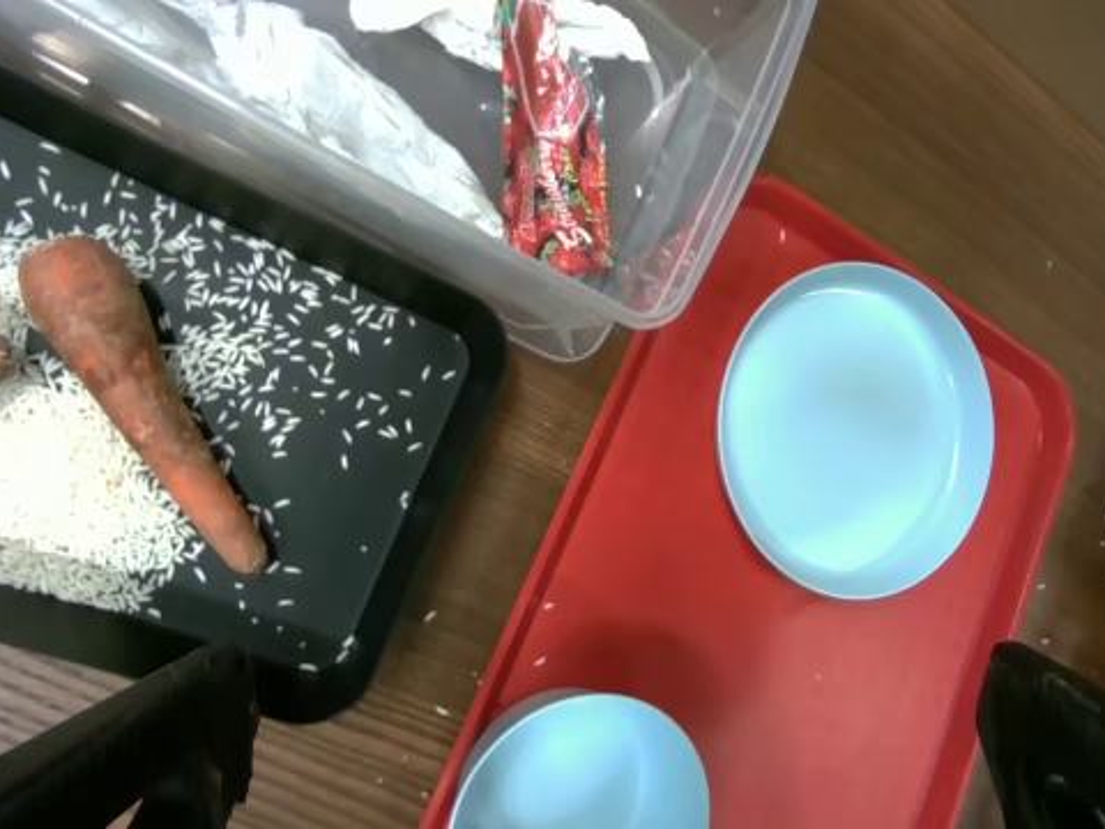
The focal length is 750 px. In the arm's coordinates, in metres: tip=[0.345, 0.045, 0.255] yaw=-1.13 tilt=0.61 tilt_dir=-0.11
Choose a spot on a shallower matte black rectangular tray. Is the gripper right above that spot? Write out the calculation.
Shallower matte black rectangular tray: pixel (392, 438)
Going straight down, the gripper lands at: (423, 521)
Gap right in the image: about -0.013 m
Gap up in the image: about 0.037 m
Image right, in the arm's axes = (cos(yaw), sin(yaw)) = (cos(-1.13), sin(-1.13)) = (0.427, -0.904)
Image up, in the arm's axes = (-sin(yaw), cos(yaw)) = (0.904, 0.427)
Move = gap right * image right + gap up * image up = -0.013 * (0.427, -0.904) + 0.037 * (0.904, 0.427) = (0.028, 0.028) m
Target = tip + move = (0.345, 0.045) + (0.028, 0.028) = (0.373, 0.073) m
Distance to move = sqrt(0.028^2 + 0.028^2) = 0.040 m
Lined up (within 0.02 m)? 0.040 >= 0.02, so no
